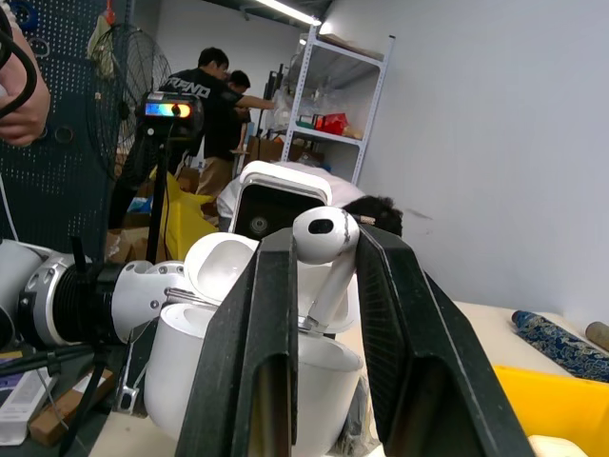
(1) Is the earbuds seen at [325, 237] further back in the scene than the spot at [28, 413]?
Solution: No
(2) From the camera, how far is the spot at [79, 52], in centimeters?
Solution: Maybe 102cm.
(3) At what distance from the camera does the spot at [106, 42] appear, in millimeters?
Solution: The depth is 1024mm.
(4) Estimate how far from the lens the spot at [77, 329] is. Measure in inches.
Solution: Maybe 10in.
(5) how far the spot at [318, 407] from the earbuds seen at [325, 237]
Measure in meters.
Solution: That's roughly 0.05m.
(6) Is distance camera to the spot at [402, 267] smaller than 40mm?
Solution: No
